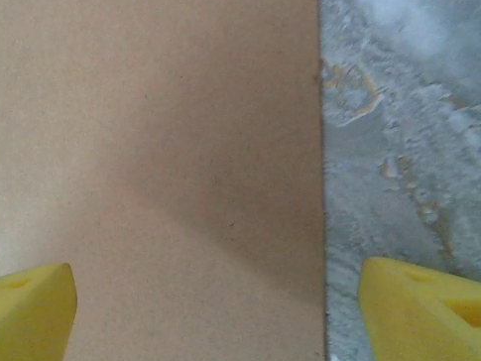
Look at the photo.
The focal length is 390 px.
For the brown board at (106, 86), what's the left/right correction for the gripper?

39 millimeters left

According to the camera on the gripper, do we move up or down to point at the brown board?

up

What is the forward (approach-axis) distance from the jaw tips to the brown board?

63 millimeters

